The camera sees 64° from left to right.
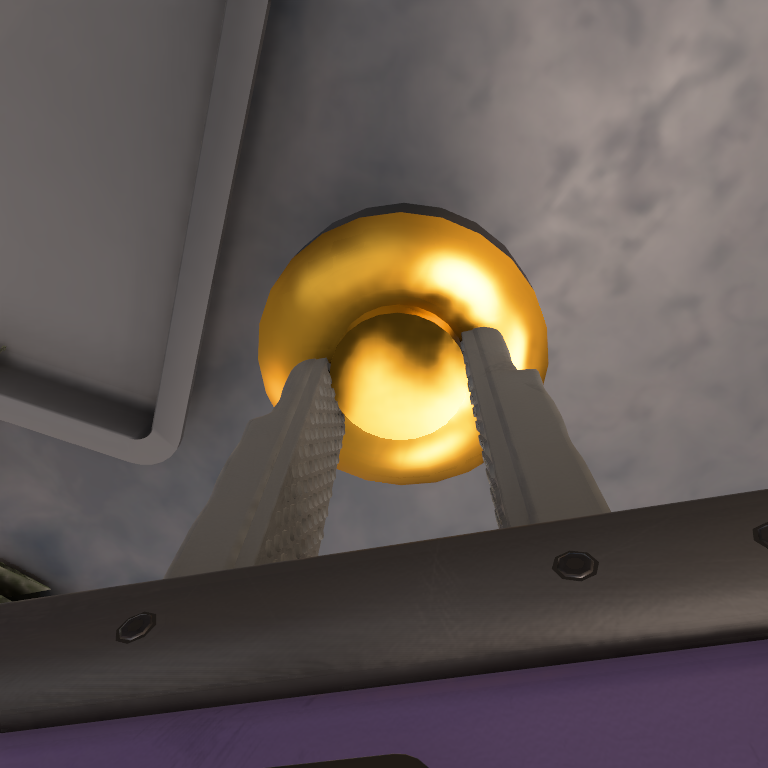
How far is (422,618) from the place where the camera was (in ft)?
0.209

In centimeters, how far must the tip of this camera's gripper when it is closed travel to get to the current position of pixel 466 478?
18.1

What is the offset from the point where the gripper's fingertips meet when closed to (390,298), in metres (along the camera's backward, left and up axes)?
(0.009, 0.003, 0.024)

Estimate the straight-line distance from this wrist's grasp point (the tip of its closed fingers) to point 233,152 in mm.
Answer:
136

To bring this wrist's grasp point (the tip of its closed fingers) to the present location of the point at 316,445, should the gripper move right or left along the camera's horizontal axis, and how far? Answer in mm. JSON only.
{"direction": "left", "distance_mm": 21}

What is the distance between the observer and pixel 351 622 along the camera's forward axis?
0.214 ft

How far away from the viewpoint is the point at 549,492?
0.096m

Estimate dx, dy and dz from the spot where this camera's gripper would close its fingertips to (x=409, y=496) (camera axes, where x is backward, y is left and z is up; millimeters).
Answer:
(-177, -10, -67)

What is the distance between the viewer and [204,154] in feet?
0.844

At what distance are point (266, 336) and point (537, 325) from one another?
0.082 meters

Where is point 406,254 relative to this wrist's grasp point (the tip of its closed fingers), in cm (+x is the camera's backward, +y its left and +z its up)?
(1.4, -0.1, 3.5)

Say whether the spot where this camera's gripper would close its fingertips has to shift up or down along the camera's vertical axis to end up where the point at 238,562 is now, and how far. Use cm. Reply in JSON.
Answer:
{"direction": "down", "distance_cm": 2.9}

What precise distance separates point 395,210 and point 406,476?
8.5 cm

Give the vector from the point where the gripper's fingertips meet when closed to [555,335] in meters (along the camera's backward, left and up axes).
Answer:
(-0.125, -0.081, 0.024)

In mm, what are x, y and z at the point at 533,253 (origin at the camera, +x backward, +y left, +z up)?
(-295, -71, 62)

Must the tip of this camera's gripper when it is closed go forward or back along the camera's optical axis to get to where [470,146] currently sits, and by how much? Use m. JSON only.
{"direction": "forward", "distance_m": 0.092}

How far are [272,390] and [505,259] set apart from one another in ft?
0.270

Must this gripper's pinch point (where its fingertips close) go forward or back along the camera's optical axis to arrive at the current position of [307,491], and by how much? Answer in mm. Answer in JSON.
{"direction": "back", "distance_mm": 52}

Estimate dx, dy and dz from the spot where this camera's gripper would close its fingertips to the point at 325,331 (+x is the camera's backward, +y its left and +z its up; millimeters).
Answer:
(3, 22, 15)

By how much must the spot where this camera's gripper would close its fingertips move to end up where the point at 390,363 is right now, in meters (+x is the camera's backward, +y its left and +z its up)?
(0.009, 0.003, 0.005)
